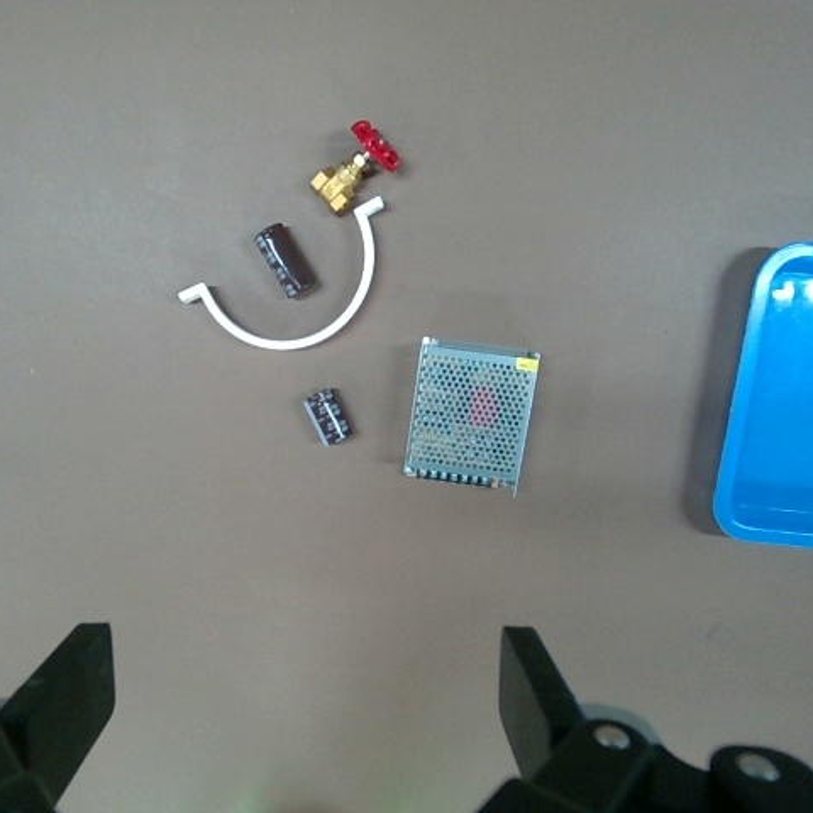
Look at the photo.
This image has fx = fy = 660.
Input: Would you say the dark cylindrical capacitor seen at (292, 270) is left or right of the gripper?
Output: left
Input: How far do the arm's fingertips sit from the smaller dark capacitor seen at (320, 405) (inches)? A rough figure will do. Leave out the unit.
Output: 17
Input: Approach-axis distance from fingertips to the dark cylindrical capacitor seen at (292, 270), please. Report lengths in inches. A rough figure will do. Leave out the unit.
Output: 17
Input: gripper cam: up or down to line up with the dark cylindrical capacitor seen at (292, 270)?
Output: up
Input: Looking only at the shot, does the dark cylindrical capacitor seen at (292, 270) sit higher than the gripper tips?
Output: yes
